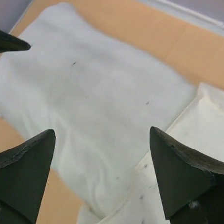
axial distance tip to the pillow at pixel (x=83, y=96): 0.151 m
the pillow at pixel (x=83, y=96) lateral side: left
